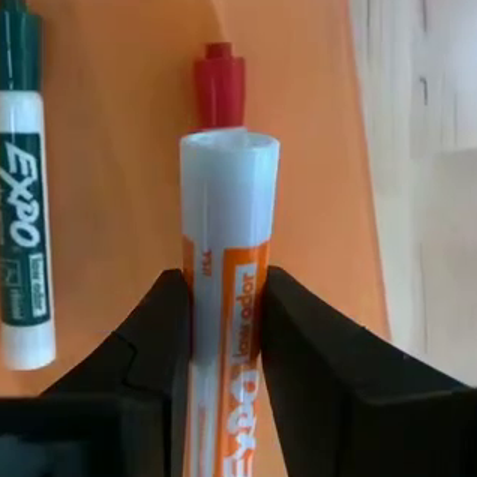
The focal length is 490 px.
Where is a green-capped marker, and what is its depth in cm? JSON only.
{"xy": [18, 185], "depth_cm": 15.1}
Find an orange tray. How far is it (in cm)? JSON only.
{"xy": [111, 36], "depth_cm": 16.8}
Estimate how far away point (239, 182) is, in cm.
8.5
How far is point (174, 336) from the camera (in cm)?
7.3
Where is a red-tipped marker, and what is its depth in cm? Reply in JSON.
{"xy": [221, 90], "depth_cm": 16.6}
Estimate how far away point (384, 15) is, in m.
0.190
